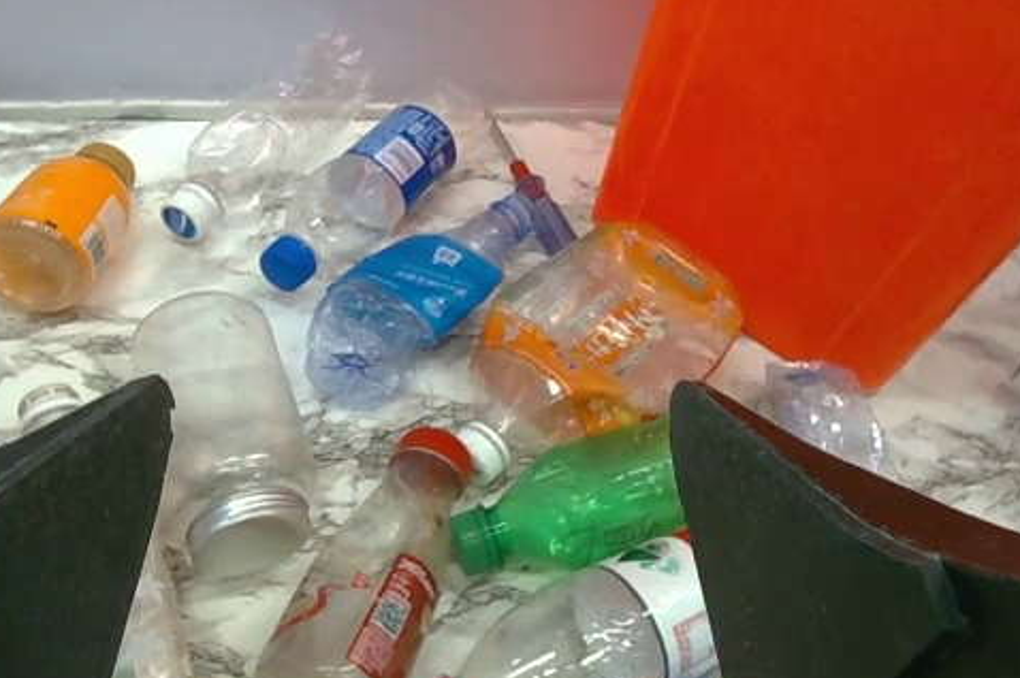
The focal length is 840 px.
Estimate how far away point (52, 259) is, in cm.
44.6
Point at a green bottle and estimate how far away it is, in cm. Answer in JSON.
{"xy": [600, 495], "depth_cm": 40.1}
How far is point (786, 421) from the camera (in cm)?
50.3
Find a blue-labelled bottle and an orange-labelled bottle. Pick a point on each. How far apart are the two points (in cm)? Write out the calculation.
Blue-labelled bottle: at (353, 199), depth ≈ 53.8 cm
Orange-labelled bottle: at (45, 246), depth ≈ 44.2 cm
Offset in the image plane ≈ 15.6 cm
Depth offset = 53.8 - 44.2 = 9.6 cm
Distance = √(offset in the image plane² + depth offset²) = √(15.6² + 9.6²) = 18.3 cm
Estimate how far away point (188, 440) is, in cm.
36.6
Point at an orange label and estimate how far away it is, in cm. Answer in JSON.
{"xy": [387, 644], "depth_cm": 32.0}
